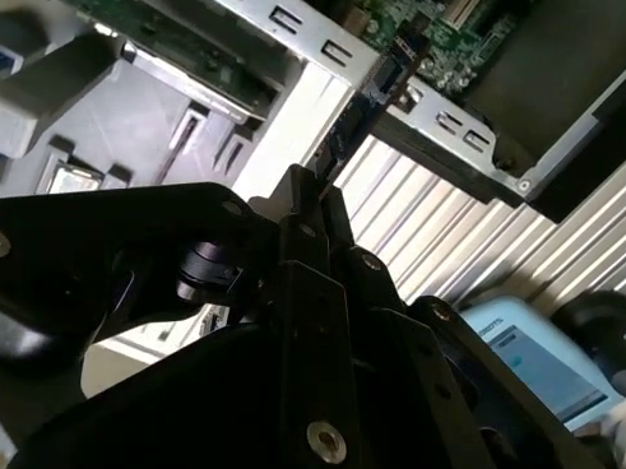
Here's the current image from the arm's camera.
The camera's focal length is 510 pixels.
1. How far away from the viewer does the spot at pixel (45, 190) sit (millimetres)?
The depth is 380 millimeters.
2. Could you figure out which of the spot at pixel (570, 165) and the spot at pixel (552, 242) is farther away?
The spot at pixel (552, 242) sits farther back.
3. how far is it the spot at pixel (570, 165) to the spot at pixel (548, 189)
Answer in millimetres.
It comes to 13 millimeters.
4. Report the depth value at the spot at pixel (548, 189). Answer in millimetres.
Roughly 224 millimeters.
5. What distance separates the spot at pixel (451, 189) from the camera (millimetres)?
413 millimeters or so.
6. What's the as-the-crow-flies distance from the spot at pixel (45, 190) to the spot at pixel (552, 242) (millimetres)?
roughly 424 millimeters
